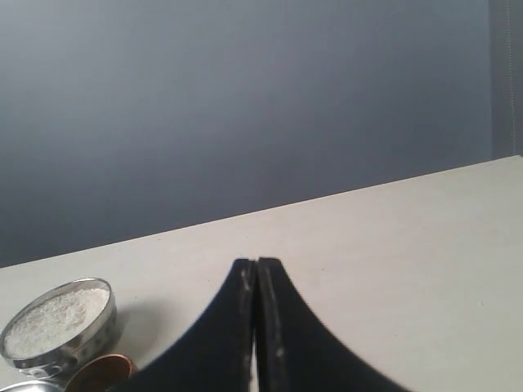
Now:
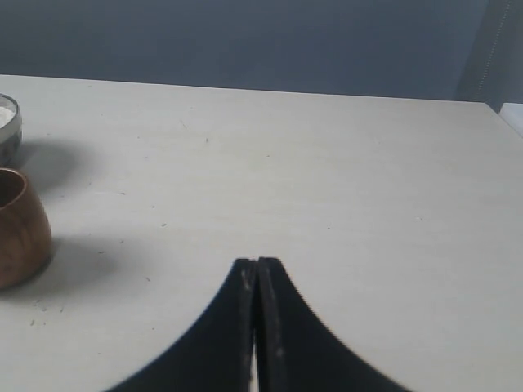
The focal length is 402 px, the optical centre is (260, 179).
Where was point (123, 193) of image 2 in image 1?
hidden
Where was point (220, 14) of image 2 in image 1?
[251, 143]
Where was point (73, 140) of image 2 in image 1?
[156, 298]
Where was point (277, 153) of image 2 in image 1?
[330, 265]
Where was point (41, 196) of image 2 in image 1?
[141, 362]
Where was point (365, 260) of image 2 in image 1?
[437, 364]
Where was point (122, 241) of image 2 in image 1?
out of view
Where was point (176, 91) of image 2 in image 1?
[230, 225]
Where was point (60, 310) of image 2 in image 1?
out of view
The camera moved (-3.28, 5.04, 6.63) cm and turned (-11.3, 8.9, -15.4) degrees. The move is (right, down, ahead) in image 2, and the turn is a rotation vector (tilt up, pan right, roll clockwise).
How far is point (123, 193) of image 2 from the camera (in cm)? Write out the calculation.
Same point in image 1: hidden, so can't triangulate
Depth ≈ 43.0 cm
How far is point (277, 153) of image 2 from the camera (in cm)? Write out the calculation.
Same point in image 1: (330, 265)
Lens distortion: small
Corrected for the turn = (330, 265) rotated by (11.3, -8.9, 15.4) degrees = (253, 191)
Parallax in y = 191 − 153 = 38 px
Pixels from centre = 191 − 179 = 12 px
Depth = (focal length × move down − pixels from centre × move ahead) ÷ parallax = (402 × 5.04 − 12 × 6.63) ÷ 38 = (2026.08 − 79.56) ÷ 38 = 1946.52 ÷ 38 = 51.2 cm
